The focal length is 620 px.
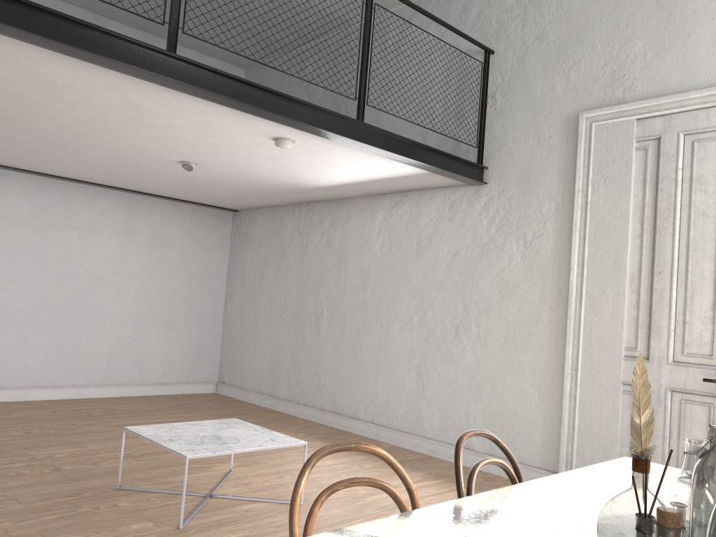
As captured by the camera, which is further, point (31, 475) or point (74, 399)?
point (74, 399)

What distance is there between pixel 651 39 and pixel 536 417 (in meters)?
2.96

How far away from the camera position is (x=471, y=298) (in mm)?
5464

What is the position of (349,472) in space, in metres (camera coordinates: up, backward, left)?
(-1.54, -4.82, 0.07)

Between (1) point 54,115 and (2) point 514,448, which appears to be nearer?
(1) point 54,115

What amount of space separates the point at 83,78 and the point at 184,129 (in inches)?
38.7

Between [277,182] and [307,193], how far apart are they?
1.73ft

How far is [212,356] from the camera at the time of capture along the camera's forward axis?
8289 mm

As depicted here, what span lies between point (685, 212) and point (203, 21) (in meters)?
5.56

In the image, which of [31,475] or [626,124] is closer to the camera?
[31,475]

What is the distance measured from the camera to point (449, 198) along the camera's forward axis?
18.9 ft

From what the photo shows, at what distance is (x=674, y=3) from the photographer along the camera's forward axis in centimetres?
443

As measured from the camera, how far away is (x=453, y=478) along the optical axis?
487 centimetres

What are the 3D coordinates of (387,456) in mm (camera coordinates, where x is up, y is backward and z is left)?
(-495, -1683, -79)

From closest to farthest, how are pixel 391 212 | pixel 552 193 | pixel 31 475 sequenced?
pixel 31 475 < pixel 552 193 < pixel 391 212

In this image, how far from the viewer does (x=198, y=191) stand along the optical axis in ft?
23.2

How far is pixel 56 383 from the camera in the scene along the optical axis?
694 cm

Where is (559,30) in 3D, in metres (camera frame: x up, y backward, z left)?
(2.00, -5.08, -1.65)

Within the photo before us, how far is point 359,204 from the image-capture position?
261 inches

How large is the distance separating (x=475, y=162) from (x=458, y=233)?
2.13 feet

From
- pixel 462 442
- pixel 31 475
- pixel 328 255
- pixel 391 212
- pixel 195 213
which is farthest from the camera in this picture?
pixel 195 213

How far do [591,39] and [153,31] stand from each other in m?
5.22

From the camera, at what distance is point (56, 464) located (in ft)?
14.5
